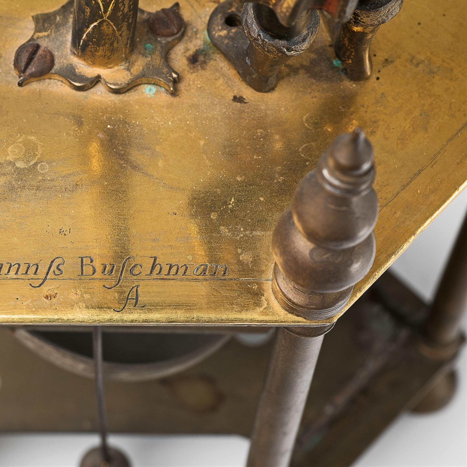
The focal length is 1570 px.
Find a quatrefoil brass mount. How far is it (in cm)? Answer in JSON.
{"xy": [101, 42], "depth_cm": 24.0}
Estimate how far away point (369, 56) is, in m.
0.25
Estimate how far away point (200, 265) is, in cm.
22.7
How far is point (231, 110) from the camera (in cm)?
24.2
